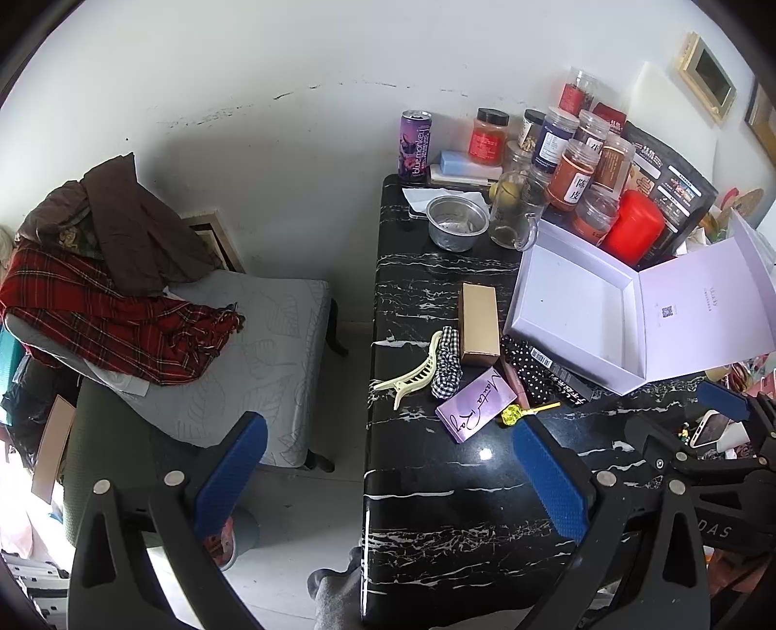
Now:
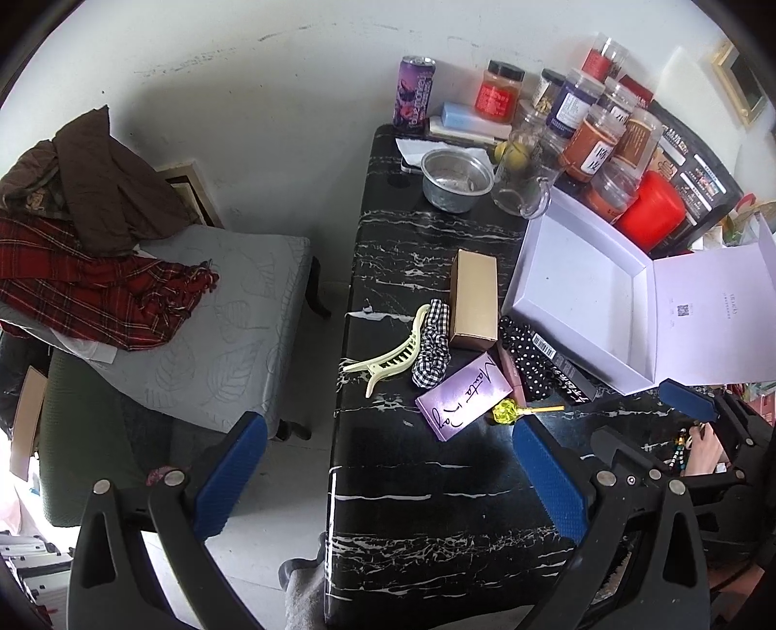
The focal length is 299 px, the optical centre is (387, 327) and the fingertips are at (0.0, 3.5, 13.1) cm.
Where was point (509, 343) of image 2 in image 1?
[510, 357]
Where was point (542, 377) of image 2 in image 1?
[542, 383]
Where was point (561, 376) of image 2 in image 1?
[559, 382]
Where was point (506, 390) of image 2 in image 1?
[511, 397]
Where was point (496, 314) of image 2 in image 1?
[498, 334]
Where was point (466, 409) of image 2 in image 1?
[479, 414]
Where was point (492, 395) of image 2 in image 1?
[500, 402]
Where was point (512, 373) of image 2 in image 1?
[516, 382]
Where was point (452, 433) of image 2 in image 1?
[468, 435]
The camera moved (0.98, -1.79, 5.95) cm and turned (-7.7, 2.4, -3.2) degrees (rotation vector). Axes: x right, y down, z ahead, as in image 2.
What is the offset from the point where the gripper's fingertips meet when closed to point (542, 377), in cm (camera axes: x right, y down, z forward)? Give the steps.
Match in image 1: (542, 383)
Lens distortion: too large to triangulate
Estimated depth ≈ 28.0 cm
Right of the camera ≈ 16.3 cm
Down from the camera ≈ 5.2 cm
Offset = (right, down, depth) - fingertips = (16.3, 5.2, 28.0) - (0.0, 3.5, 13.1) = (16.3, 1.7, 14.9) cm
Between the fingers? no
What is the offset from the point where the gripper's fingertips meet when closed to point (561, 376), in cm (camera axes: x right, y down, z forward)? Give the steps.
Match in image 1: (559, 382)
Lens distortion: too large to triangulate
Estimated depth ≈ 28.6 cm
Right of the camera ≈ 19.2 cm
Down from the camera ≈ 5.3 cm
Offset = (right, down, depth) - fingertips = (19.2, 5.3, 28.6) - (0.0, 3.5, 13.1) = (19.2, 1.8, 15.5) cm
Between the fingers? no
